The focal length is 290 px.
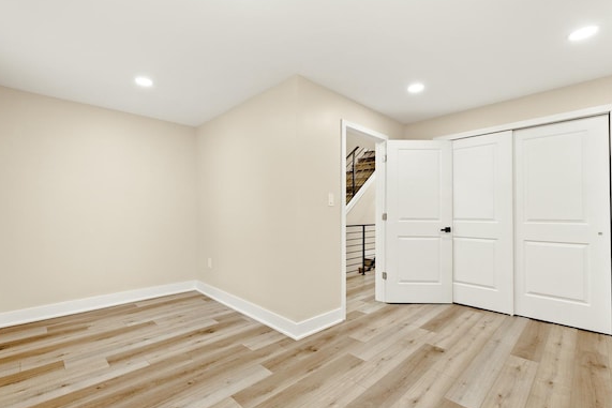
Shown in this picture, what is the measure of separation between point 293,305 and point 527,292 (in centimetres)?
261

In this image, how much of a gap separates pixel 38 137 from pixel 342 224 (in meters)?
3.41

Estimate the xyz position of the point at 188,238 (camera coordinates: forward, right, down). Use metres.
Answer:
(4.18, -1.77, 0.52)

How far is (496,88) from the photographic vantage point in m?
3.06

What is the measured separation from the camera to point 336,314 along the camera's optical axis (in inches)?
116

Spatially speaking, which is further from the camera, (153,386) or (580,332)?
(580,332)

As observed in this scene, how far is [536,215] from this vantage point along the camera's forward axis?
3167 millimetres

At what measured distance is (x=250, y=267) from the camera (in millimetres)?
3172

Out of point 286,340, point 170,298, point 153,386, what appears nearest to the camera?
point 153,386

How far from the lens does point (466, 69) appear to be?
8.76 feet

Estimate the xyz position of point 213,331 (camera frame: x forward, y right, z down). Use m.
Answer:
(2.69, -0.90, 1.24)

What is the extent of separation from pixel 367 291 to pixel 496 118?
2723 mm

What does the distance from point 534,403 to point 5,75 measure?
4.91 m

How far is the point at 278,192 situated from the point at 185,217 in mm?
2028

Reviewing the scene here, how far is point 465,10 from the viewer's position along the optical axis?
6.29ft

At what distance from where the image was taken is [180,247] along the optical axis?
4093 millimetres

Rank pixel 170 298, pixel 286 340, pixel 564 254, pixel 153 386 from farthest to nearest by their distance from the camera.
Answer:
pixel 170 298
pixel 564 254
pixel 286 340
pixel 153 386

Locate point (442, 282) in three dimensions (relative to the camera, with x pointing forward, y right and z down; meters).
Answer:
(3.62, 1.70, 0.99)

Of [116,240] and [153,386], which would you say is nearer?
[153,386]

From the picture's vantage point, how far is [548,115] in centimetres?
312

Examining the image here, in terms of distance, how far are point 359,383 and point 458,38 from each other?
2582 mm

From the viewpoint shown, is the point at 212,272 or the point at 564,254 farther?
the point at 212,272

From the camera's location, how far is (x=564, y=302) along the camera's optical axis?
297 cm
